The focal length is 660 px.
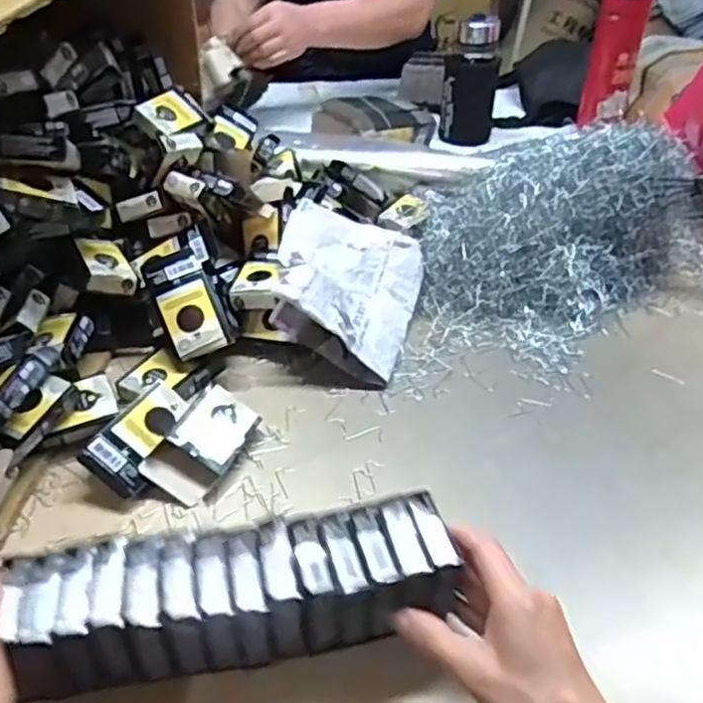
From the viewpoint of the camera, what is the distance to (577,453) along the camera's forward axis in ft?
1.902

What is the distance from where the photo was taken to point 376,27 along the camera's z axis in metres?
1.125

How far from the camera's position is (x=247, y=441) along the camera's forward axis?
56.6 centimetres

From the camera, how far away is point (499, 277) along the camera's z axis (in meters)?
0.696

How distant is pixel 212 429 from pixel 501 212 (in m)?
0.381

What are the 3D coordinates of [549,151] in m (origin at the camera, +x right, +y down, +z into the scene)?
(0.204, -0.206, 0.709)

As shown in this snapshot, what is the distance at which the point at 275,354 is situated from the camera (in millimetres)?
662

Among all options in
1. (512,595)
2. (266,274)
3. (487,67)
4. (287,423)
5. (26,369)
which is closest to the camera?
(512,595)

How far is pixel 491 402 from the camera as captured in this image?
619 millimetres

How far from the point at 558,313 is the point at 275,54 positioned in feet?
2.078

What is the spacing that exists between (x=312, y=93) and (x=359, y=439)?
0.876 m

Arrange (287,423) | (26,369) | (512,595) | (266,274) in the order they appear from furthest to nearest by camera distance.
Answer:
(266,274), (287,423), (26,369), (512,595)

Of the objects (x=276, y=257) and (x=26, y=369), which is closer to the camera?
(x=26, y=369)

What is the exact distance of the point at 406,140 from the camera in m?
0.965

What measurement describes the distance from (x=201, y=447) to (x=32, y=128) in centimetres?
33.2

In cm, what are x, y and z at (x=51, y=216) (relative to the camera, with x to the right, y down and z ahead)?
(-24.5, -11.0, 53.4)

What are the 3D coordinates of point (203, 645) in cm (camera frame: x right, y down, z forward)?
(-8.4, 16.8, 36.6)

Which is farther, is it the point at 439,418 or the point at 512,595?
the point at 439,418

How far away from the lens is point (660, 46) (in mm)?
1064

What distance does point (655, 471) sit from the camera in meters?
0.556

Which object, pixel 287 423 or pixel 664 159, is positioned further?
pixel 664 159

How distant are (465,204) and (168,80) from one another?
1.241 feet

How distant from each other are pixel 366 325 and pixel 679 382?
11.63 inches
